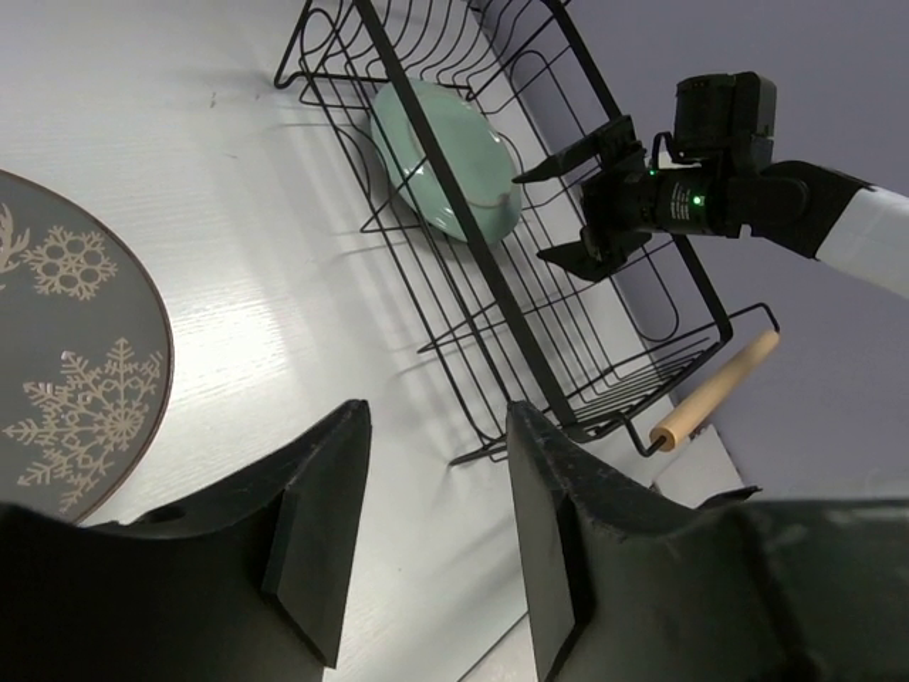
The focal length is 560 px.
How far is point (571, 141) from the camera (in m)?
0.805
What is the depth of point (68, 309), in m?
0.290
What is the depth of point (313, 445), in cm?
10.7
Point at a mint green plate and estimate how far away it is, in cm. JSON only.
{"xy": [475, 149], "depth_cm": 58.8}
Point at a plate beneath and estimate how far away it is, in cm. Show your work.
Pixel: (87, 344)
Edges: (86, 213), (86, 515)
Apparent size = 515 − 213 = 302 px
True size ≈ 16.1 cm
Distance from the camera = focal length × true size / apparent size = 560 × 16.1 / 302 = 29.9 cm
